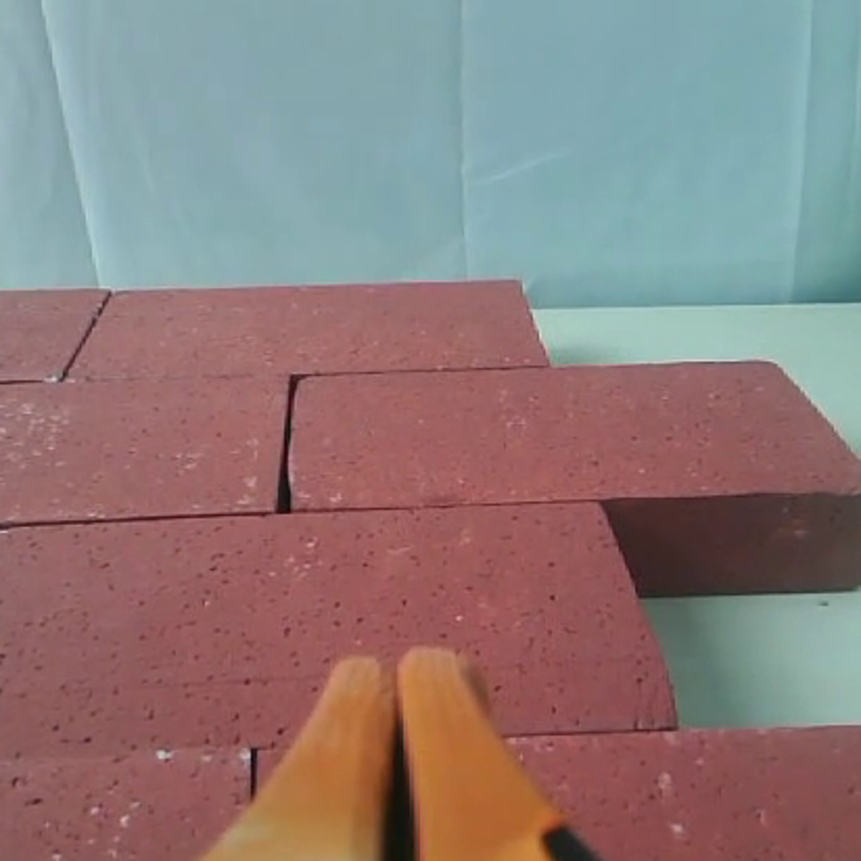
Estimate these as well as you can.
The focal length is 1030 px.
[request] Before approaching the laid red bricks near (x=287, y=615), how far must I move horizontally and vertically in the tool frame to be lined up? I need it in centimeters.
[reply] 3.7cm left, 9.9cm down
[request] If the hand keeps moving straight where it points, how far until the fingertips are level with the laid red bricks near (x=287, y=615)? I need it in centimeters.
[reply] 20.4cm
